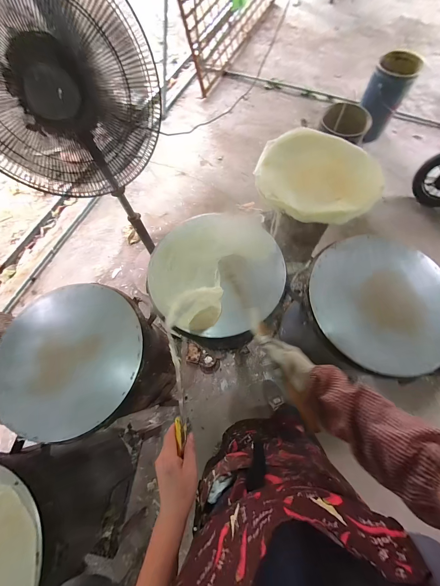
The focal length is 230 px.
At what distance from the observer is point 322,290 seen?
25.27 inches

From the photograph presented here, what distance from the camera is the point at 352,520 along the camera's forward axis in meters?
0.226

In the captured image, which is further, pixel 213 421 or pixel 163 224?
pixel 163 224

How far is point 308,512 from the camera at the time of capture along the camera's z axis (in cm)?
23.3

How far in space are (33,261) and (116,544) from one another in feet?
5.640

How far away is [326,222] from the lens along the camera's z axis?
0.688 meters

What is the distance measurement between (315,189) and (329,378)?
598mm

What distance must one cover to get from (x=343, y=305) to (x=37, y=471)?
2.897ft

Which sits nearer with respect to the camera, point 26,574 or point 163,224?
point 26,574

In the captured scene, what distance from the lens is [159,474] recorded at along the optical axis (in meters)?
0.375

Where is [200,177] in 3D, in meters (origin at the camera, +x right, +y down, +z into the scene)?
(-0.157, -0.950, 1.926)

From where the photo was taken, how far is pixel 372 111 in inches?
69.92

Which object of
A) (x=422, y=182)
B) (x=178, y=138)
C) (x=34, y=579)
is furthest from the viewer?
(x=178, y=138)

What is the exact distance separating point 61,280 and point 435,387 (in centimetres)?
237.4

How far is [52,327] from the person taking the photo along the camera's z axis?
2.165 feet

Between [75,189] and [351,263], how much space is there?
2.943 feet

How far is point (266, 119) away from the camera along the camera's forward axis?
2.225m

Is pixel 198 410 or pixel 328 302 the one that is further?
pixel 198 410

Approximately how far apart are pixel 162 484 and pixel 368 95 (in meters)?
2.628

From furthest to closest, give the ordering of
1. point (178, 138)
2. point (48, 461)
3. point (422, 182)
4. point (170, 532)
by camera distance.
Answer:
point (178, 138)
point (422, 182)
point (48, 461)
point (170, 532)

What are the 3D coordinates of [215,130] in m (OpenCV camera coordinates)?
(-0.040, -1.537, 2.213)

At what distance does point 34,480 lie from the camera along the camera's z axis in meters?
0.550

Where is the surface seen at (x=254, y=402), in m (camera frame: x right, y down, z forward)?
(0.194, 0.615, 1.317)
